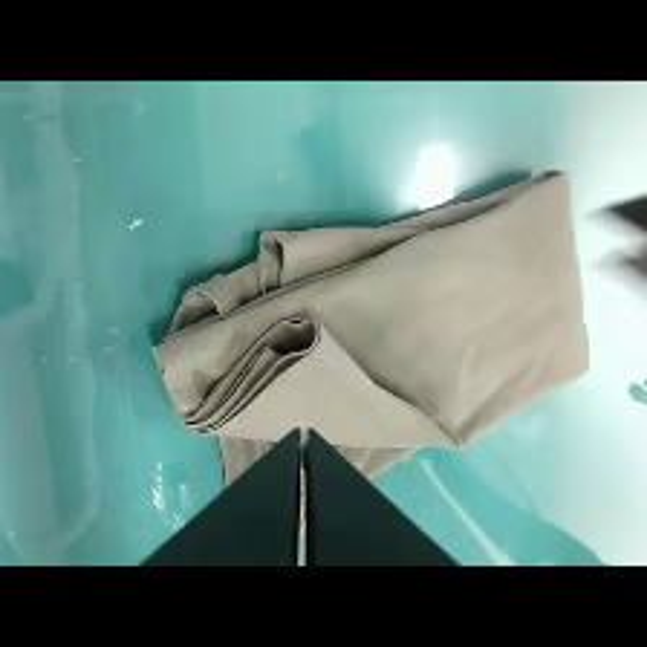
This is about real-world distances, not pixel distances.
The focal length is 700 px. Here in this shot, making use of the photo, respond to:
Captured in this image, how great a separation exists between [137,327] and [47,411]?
0.225ft

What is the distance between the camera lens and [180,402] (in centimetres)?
41.0

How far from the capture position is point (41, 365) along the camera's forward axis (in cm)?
38.4

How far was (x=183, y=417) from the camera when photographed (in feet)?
1.359

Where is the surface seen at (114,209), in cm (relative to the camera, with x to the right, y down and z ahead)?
(-10.4, -7.0, 38.7)

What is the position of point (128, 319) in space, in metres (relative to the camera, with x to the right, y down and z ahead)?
(-0.100, -0.009, 0.403)

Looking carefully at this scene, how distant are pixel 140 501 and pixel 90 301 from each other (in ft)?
0.421

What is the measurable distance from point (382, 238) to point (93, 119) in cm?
18.5

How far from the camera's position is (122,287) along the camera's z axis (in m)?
0.397

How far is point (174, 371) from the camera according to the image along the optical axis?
0.401m

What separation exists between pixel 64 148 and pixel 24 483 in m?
0.188

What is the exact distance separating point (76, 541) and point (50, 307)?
142 millimetres

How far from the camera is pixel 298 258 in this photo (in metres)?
0.417

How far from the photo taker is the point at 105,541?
0.421 meters

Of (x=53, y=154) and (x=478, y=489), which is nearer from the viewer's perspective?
(x=53, y=154)

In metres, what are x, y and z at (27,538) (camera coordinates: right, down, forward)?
(-0.158, 0.118, 0.399)

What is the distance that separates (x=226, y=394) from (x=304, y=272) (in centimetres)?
8.7

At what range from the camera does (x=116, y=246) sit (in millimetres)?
391

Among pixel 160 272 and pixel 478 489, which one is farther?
pixel 478 489

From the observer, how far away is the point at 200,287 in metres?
0.405

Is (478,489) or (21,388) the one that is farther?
(478,489)
